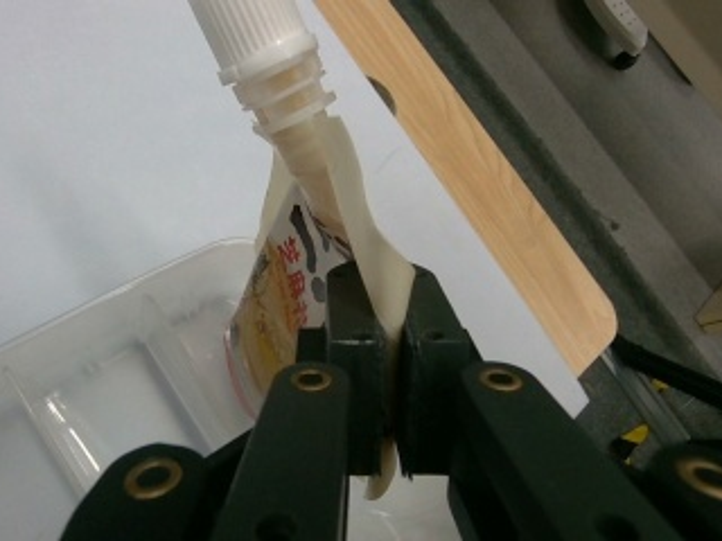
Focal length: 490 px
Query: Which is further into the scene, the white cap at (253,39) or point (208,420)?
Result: point (208,420)
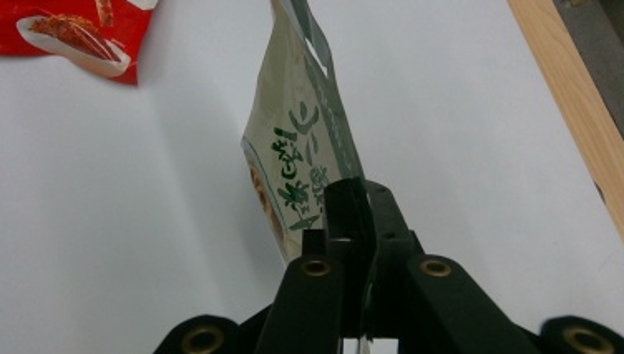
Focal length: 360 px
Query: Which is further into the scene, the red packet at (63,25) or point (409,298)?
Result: the red packet at (63,25)
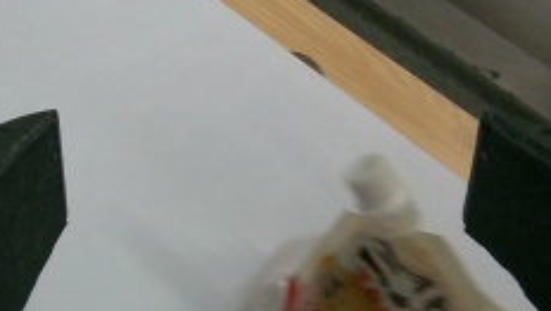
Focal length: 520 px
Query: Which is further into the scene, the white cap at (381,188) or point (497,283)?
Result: point (497,283)
